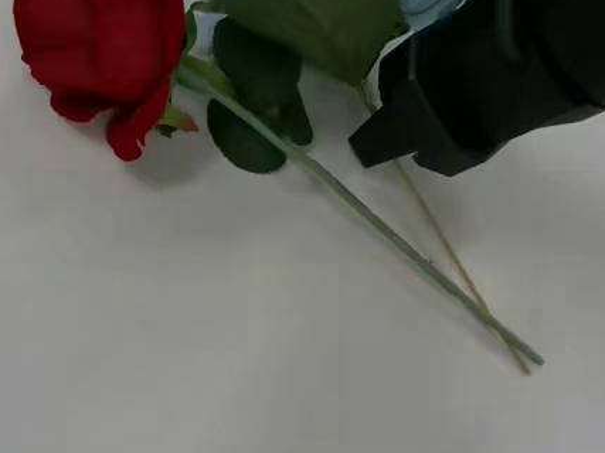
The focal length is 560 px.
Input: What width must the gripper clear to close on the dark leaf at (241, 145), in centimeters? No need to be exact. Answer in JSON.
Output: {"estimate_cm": 2}
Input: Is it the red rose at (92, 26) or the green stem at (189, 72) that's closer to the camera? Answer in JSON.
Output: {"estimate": "red rose"}
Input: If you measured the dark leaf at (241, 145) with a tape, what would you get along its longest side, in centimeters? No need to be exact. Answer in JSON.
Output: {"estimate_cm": 4}
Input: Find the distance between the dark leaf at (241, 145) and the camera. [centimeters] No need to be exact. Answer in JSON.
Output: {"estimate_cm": 29}
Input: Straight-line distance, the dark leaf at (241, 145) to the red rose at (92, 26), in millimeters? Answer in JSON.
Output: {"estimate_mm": 93}
